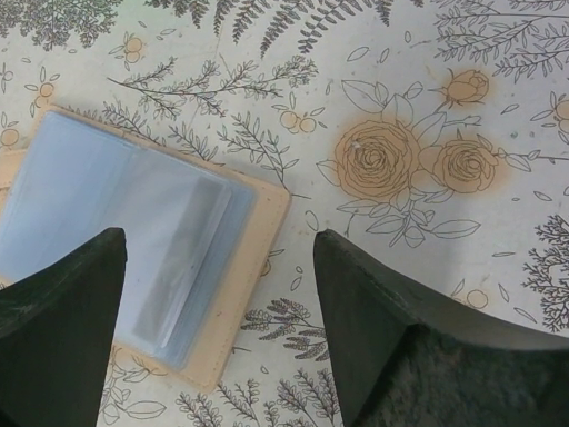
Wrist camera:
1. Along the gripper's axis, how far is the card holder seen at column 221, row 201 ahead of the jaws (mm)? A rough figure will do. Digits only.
67
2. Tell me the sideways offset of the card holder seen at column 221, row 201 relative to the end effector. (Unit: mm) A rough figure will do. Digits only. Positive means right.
1
